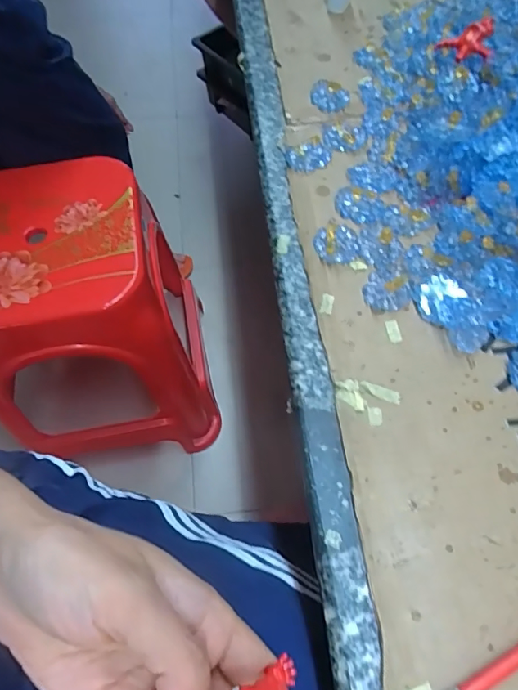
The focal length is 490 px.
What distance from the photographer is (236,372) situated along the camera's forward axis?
1194 millimetres

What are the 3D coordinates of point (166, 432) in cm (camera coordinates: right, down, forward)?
(-17.7, 16.5, 92.6)

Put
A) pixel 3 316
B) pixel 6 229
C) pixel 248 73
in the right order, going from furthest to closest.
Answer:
pixel 6 229
pixel 3 316
pixel 248 73

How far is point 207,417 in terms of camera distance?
3.364 feet

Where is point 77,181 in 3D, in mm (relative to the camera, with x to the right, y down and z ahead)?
(-282, -254, 744)

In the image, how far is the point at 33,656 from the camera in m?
0.192

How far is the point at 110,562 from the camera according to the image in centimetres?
17.5

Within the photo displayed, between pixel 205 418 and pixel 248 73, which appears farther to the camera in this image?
pixel 205 418

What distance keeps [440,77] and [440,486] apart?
0.338 m

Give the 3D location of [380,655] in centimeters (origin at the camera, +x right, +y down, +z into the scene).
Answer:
(5.9, 15.0, 24.3)

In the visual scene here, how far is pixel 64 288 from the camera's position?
0.648 m

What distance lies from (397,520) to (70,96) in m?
0.741

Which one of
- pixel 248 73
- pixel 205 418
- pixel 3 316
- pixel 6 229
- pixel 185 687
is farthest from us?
pixel 205 418

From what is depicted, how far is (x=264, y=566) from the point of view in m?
0.364

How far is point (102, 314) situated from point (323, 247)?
0.393 meters

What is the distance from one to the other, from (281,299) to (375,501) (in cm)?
14.5

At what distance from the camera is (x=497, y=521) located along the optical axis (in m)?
0.263

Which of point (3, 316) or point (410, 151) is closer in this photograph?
point (410, 151)

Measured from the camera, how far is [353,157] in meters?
0.394

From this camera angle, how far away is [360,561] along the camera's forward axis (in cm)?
26.1

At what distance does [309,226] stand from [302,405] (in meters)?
0.139

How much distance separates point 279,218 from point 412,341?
139mm

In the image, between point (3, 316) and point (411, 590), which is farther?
point (3, 316)
